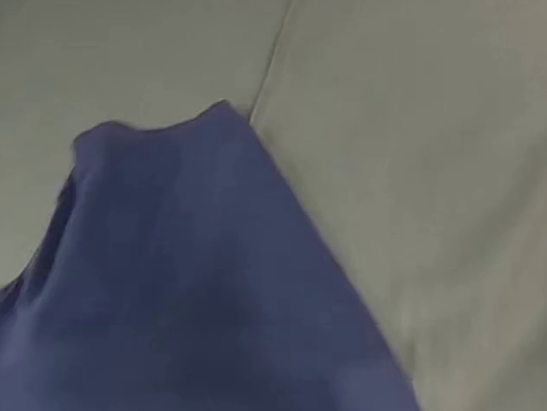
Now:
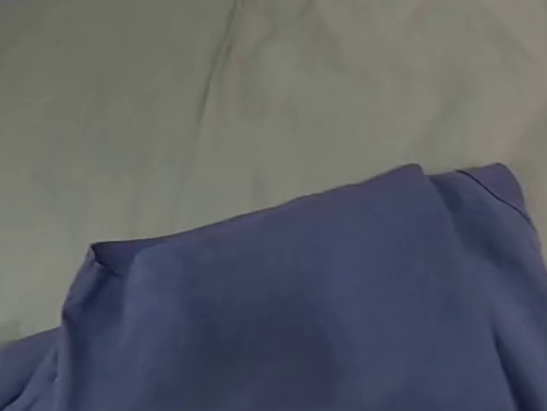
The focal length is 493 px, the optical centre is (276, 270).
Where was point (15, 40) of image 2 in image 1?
out of view
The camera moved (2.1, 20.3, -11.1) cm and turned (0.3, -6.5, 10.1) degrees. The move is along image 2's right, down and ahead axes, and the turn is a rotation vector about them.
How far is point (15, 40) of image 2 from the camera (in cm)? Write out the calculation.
Same point in image 1: out of view, so can't triangulate
Depth by eye: about 58.5 cm
